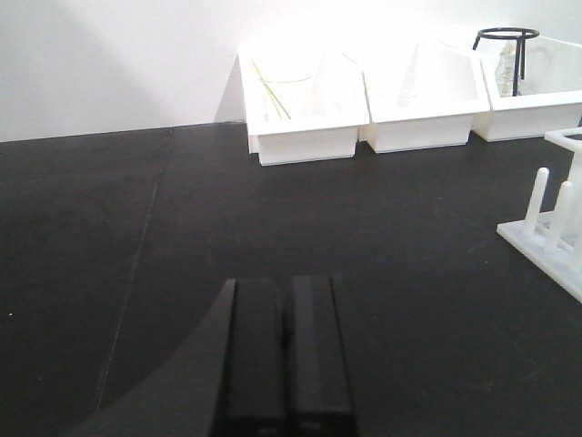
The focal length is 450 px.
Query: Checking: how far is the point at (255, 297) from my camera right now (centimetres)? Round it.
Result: About 10 cm
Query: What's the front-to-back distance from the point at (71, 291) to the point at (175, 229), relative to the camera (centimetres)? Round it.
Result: About 8 cm
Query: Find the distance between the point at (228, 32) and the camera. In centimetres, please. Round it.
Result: About 73 cm
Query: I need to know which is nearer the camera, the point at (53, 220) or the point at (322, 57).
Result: The point at (53, 220)
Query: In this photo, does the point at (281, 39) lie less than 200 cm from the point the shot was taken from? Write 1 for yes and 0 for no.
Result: 1
